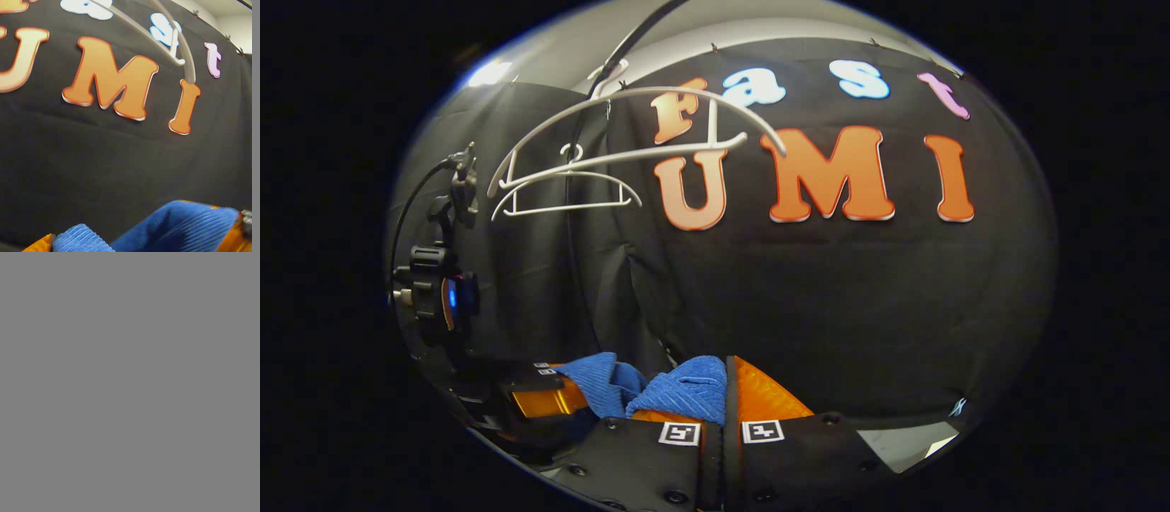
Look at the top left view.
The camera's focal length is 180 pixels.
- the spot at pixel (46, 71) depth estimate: 562 mm
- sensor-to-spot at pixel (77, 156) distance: 671 mm
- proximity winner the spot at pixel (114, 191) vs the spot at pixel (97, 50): the spot at pixel (97, 50)
